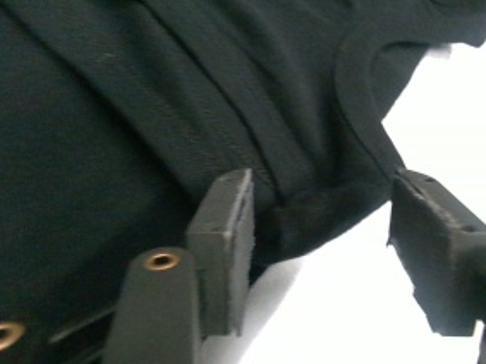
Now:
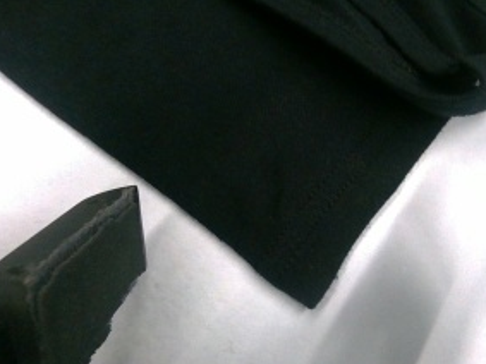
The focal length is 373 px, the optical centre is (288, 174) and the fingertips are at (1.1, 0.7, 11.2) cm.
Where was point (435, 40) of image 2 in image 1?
[302, 144]
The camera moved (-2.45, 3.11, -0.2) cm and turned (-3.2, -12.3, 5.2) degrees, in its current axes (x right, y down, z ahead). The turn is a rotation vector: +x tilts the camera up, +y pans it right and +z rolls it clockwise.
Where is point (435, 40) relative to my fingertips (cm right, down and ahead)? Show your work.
Match in image 1: (302, 144)
Lens distortion: small
Without the rotation = (302, 144) rotated by (3.2, 12.3, -5.2) degrees = (380, 117)
Disparity in y = 117 - 40 = 77 px
Pixels from centre = 117 - 174 = -57 px
Depth = (focal length * move down - pixels from centre * move ahead) / disparity = (373 * 3.11 - (-57) * (-0.2)) / 77 = (1160.03 - 11.4) / 77 = 1148.63 / 77 = 14.9 cm
Right of the camera = (x - centre x) * depth / focal length = (435 - 288) * 14.9 / 373 = 5.9 cm
Down from the camera = (y - centre y) * depth / focal length = (40 - 174) * 14.9 / 373 = -5.4 cm
From the fingertips = (right, down, depth) - fingertips = (5.9, -5.4, 14.9) - (1.1, 0.7, 11.2) = (4.8, -6.1, 3.7) cm
Between the fingers? no
